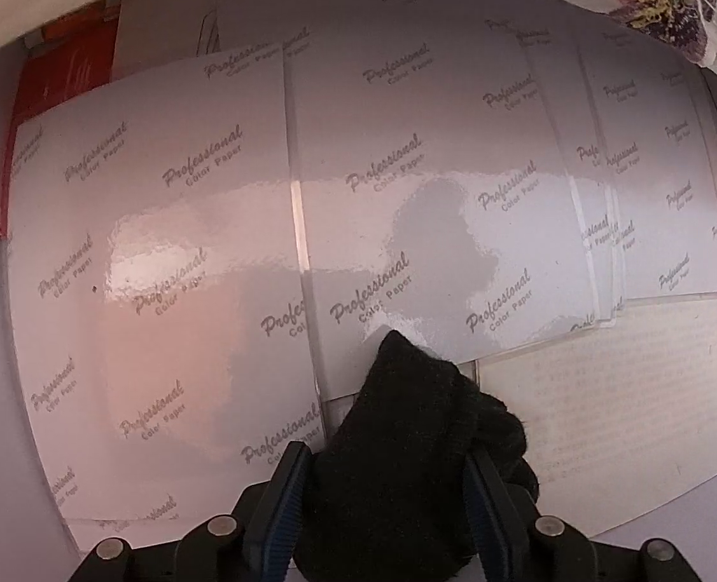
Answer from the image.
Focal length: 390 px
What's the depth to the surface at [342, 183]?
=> 162 mm.
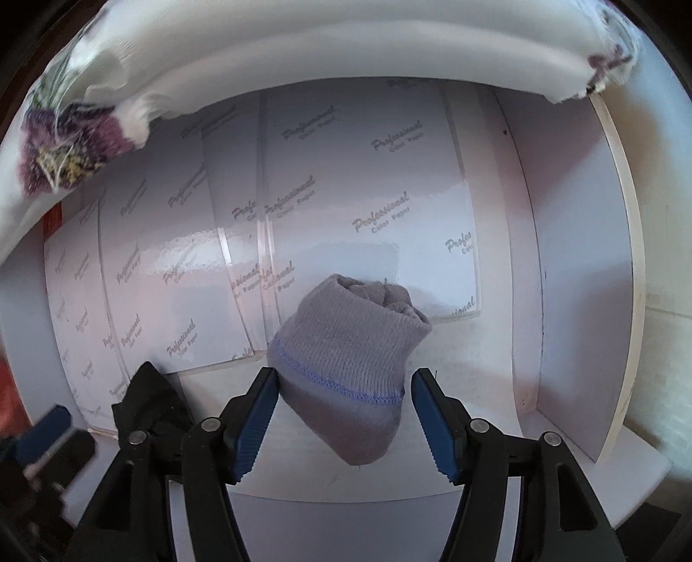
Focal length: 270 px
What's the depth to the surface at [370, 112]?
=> 161 mm.
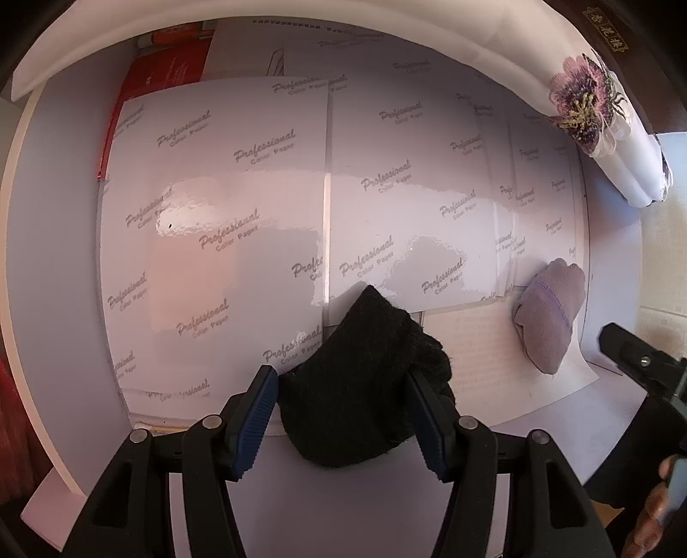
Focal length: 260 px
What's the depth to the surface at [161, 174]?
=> 134 mm.
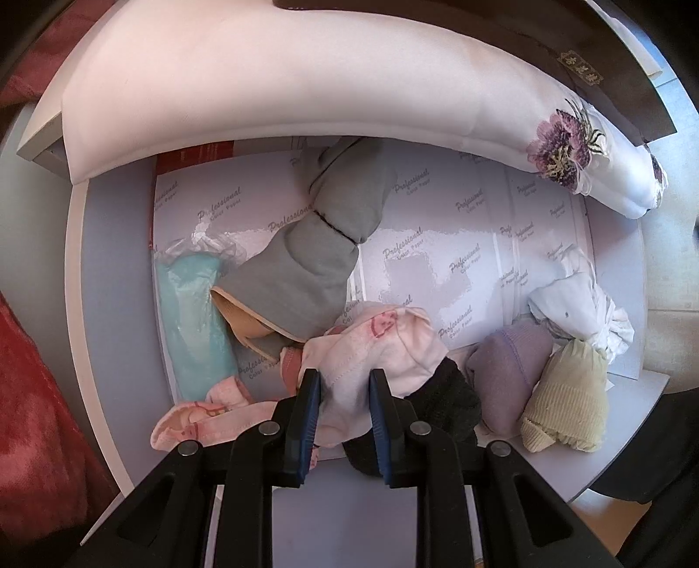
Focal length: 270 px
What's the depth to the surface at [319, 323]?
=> 171 mm.
